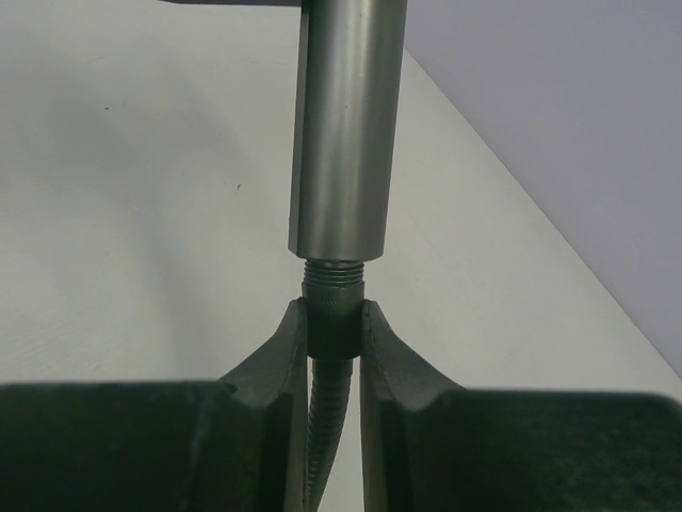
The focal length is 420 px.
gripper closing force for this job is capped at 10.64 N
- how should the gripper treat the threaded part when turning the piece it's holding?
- keep it aligned and turn gently to avoid cross-threading
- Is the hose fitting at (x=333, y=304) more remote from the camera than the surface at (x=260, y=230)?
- No.
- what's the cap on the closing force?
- 10.64 N
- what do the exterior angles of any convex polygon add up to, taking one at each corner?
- they always add up to 360 degrees, however many sides it has.
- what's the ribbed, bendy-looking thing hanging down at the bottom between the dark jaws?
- a flexible hose or conduit
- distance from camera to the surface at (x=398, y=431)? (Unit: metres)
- 0.046 metres.
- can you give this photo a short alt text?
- a dark two-jaw gripper holds a knurled collar just below a grey metal cylinder, against a pale background.
